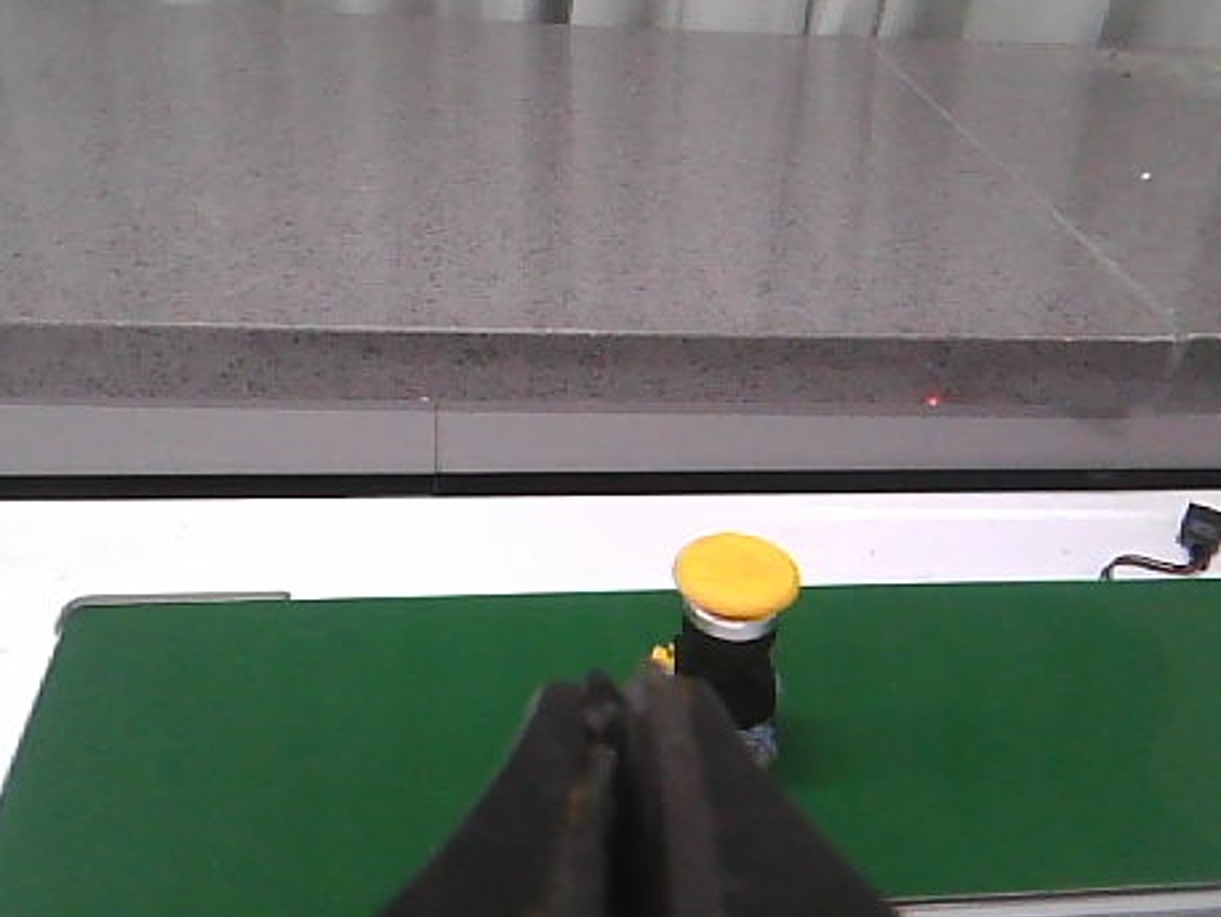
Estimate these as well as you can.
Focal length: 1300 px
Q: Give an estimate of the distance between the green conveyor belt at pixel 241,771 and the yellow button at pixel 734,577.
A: 16.3 cm
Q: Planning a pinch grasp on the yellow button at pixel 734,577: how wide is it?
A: 3.6 cm
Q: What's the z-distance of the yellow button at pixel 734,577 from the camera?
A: 38.7 cm
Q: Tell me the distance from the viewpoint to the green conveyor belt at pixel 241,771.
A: 40.4 cm
